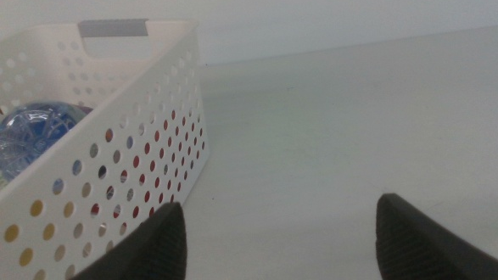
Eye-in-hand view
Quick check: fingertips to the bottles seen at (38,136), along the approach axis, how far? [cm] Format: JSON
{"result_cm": 16.7}
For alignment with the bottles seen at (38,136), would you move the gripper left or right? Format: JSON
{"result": "left"}
